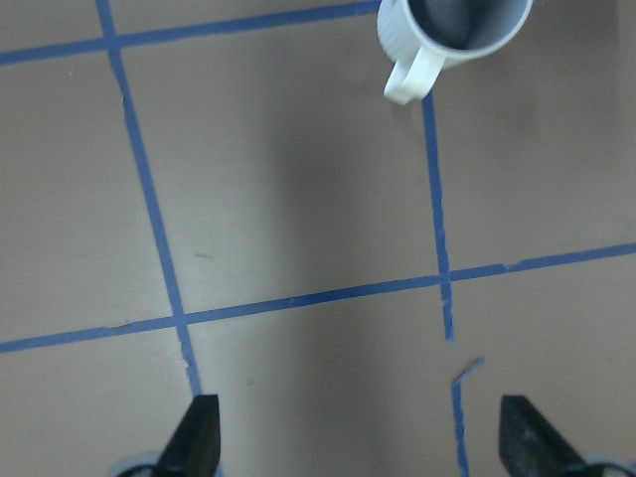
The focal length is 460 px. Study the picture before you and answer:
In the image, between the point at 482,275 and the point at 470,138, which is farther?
the point at 482,275

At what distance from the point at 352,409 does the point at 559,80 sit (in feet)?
1.136

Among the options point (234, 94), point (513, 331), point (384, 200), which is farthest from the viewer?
point (513, 331)

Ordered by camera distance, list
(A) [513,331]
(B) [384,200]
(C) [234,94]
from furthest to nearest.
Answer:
(A) [513,331] → (B) [384,200] → (C) [234,94]

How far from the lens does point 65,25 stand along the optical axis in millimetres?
358

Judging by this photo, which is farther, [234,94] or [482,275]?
[482,275]

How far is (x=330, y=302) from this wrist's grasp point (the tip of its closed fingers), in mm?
257

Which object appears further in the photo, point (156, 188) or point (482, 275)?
point (482, 275)

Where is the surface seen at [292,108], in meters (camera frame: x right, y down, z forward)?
(-0.023, -0.109, 0.380)

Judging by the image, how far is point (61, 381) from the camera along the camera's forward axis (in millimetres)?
419

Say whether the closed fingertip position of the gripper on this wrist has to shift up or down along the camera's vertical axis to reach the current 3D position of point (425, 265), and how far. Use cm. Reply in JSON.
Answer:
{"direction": "up", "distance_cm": 3.5}

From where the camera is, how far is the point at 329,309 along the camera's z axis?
1.372 ft

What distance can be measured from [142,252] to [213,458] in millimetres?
293

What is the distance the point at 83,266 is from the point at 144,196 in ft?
0.273

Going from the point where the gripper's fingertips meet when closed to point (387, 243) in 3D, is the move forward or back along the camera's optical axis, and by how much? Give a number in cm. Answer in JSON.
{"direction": "forward", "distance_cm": 24.8}

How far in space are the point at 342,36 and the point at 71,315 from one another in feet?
1.094

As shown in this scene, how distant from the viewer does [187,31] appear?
1.194 ft

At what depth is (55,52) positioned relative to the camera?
0.362m

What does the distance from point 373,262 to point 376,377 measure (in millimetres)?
112

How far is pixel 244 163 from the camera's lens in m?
0.387

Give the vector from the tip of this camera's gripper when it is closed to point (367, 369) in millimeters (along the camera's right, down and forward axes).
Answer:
(31, 63, 272)

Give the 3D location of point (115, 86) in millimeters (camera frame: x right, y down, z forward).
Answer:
(-164, -123, 369)

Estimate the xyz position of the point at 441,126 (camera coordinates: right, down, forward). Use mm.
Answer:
(102, -96, 389)

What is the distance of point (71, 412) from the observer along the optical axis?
1.399ft

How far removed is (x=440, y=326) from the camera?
1.401 feet

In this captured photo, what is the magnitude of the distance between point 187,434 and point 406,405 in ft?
1.183

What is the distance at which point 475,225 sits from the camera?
1.341ft
